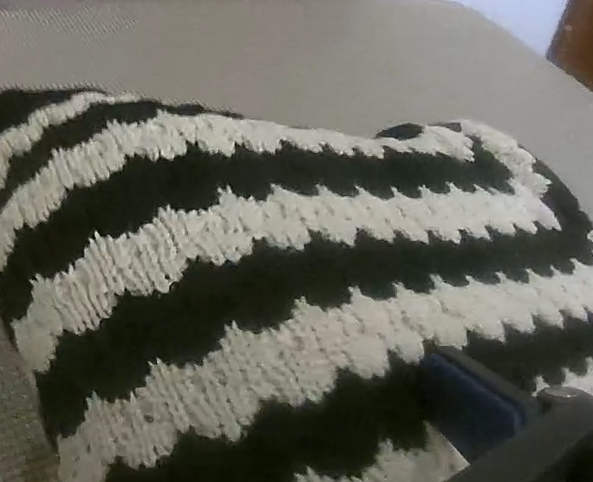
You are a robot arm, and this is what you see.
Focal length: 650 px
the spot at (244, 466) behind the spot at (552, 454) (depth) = 5.4 cm.
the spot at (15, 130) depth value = 19.2 cm.
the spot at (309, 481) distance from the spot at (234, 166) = 8.9 cm.
